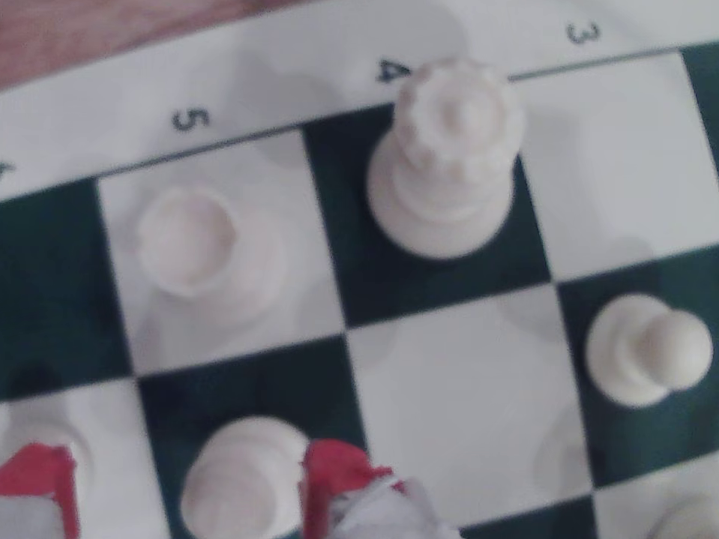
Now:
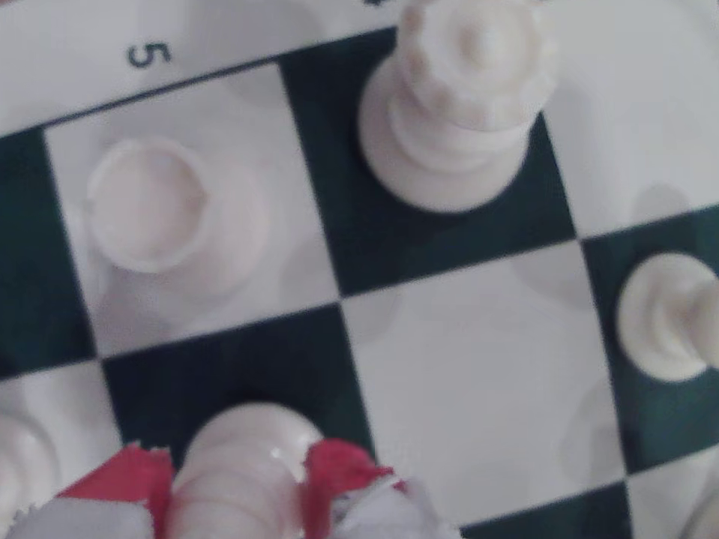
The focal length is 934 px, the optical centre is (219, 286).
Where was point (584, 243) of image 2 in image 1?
[558, 285]
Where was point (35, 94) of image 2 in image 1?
[90, 148]
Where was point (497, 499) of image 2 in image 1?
[476, 508]
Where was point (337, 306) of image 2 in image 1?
[342, 336]
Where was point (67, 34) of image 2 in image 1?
[120, 98]
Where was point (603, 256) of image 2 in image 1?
[575, 297]
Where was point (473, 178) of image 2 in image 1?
[461, 228]
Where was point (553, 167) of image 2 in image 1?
[533, 220]
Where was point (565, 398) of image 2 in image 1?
[540, 421]
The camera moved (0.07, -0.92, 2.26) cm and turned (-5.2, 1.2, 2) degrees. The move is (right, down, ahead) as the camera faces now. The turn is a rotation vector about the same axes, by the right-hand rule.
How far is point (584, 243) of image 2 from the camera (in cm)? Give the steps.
Same point in image 1: (558, 285)
Lens distortion: too large to triangulate
Depth by eye ≈ 12.8 cm
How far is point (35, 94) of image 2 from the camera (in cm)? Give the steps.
Same point in image 1: (90, 148)
Lens distortion: too large to triangulate
Depth by eye ≈ 14.1 cm
